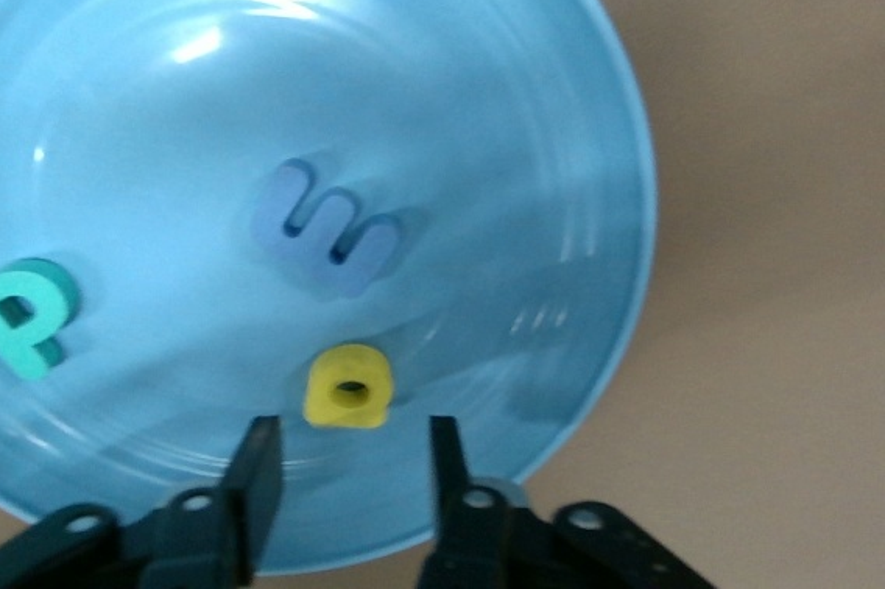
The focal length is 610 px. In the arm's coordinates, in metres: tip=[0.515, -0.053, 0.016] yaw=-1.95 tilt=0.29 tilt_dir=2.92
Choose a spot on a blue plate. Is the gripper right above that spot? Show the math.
Blue plate: at (134, 27)
Going straight down, the gripper lands at: (353, 425)
Offset right in the image ~ -0.047 m
Offset up in the image ~ 0.109 m
Image right, in the arm's axes = (cos(yaw), sin(yaw)) = (cos(-1.95), sin(-1.95)) = (-0.370, -0.929)
Image up, in the arm's axes = (-sin(yaw), cos(yaw)) = (0.929, -0.370)
Move = offset right * image right + offset up * image up = -0.047 * (-0.370, -0.929) + 0.109 * (0.929, -0.370) = (0.119, 0.003) m
Goal = tip + move = (0.515, -0.053) + (0.119, 0.003) = (0.634, -0.050) m
Distance to move = sqrt(0.119**2 + 0.003**2) = 0.119 m
Lined up (within 0.02 m)? 0.119 >= 0.02, so no
